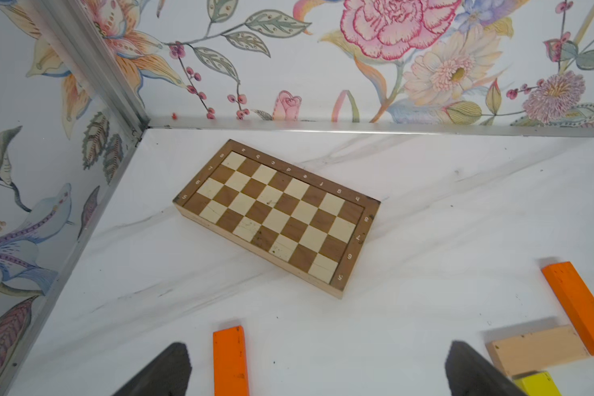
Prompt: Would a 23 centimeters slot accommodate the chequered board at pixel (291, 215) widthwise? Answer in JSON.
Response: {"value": true}

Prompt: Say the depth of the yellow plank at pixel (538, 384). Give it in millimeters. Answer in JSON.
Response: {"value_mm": 251}

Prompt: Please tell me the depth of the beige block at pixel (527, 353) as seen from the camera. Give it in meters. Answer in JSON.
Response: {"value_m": 0.265}

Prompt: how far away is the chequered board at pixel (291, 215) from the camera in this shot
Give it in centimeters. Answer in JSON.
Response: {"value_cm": 33.2}

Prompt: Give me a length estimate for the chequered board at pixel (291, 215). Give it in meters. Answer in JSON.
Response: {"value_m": 0.233}

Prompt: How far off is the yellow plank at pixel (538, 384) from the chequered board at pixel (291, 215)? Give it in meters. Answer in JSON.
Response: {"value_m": 0.289}

